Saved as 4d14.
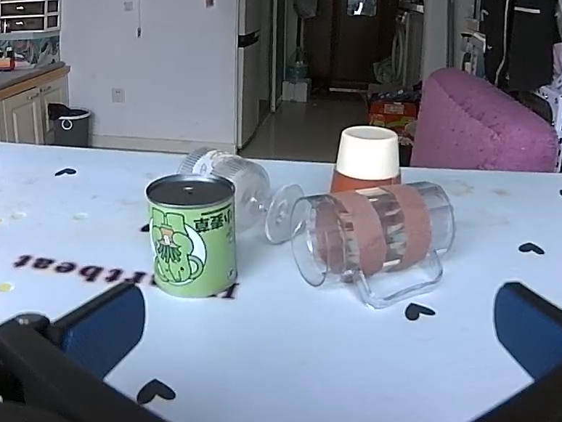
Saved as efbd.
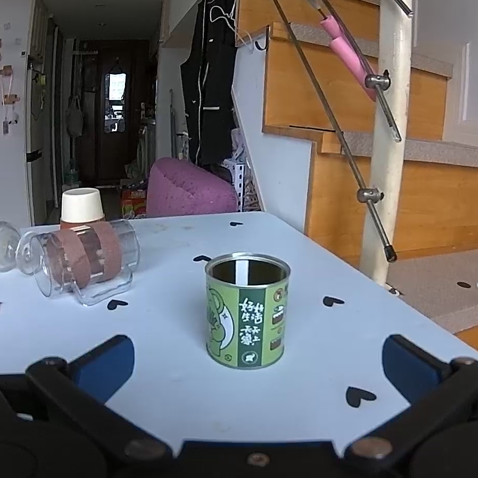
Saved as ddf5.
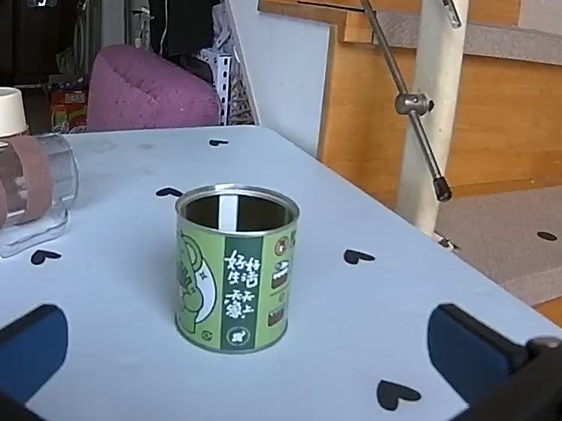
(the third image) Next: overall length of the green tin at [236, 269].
~10.9 cm
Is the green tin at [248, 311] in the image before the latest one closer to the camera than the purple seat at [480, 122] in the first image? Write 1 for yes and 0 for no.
1
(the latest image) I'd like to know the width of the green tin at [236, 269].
~6.8 cm
